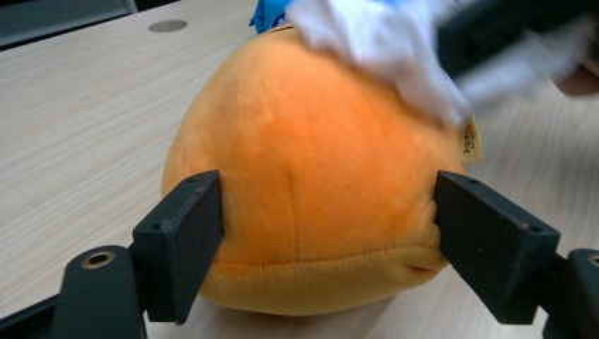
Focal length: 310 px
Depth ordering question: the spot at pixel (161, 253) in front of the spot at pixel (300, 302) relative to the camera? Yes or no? Yes.
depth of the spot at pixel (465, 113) 0.112 m.
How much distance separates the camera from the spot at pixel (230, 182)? 0.089 m.
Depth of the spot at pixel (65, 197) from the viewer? 0.188 m.
